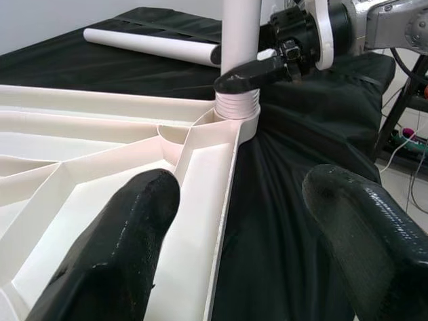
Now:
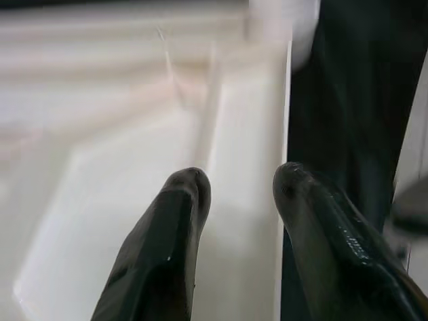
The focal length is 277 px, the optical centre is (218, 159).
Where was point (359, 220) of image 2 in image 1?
on the gripper
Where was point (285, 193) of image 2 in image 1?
on the gripper
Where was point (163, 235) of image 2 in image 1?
on the gripper
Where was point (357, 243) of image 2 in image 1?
on the gripper
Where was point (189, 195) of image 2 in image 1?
on the gripper
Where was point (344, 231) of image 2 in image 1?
on the gripper
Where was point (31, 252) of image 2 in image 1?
out of view
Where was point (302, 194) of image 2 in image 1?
on the gripper
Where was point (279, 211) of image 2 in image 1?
on the gripper
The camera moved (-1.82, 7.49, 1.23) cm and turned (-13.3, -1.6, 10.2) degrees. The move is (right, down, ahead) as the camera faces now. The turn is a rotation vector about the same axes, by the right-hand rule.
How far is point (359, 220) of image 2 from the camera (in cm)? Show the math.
Same point in image 1: it moves with the camera, so can't triangulate
Depth by eye ~ 6.3 cm
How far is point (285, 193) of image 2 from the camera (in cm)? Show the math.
Same point in image 1: it moves with the camera, so can't triangulate
Depth by eye ~ 8.8 cm
